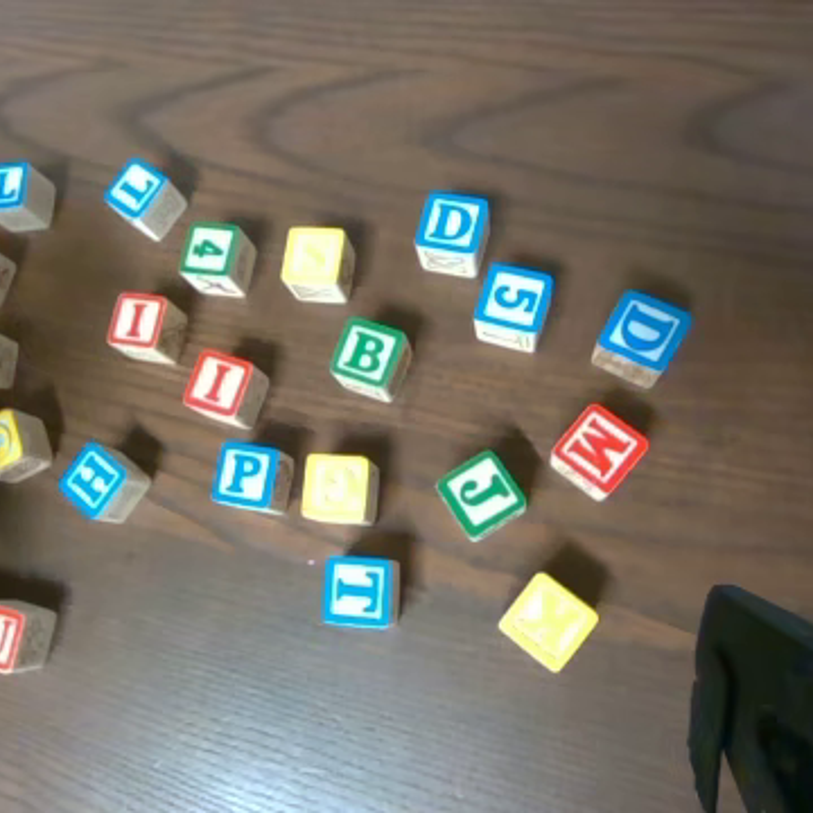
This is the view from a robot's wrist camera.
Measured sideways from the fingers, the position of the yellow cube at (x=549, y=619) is 4.1 inches to the right.
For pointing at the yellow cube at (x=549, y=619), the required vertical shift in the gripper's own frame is down.
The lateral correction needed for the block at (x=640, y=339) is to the right.
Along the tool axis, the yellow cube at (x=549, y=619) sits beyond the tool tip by 6.7 inches.
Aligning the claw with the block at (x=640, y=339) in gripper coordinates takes 5.8 inches to the right and 1.4 inches down.
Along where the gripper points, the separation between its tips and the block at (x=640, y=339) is 9.2 inches.
